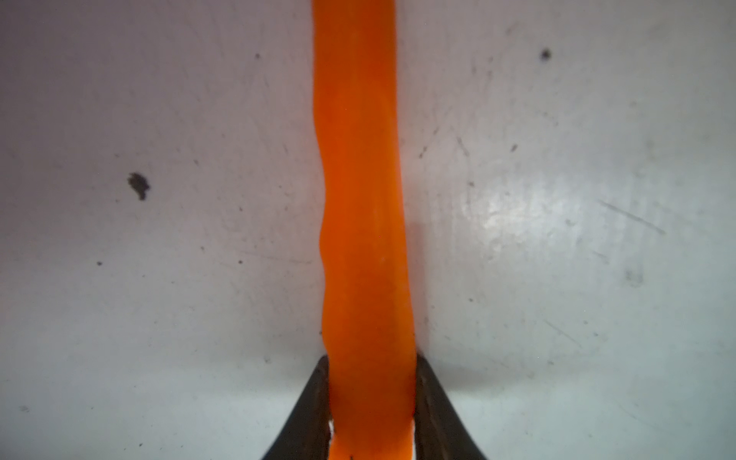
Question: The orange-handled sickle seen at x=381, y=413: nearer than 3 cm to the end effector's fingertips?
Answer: Yep

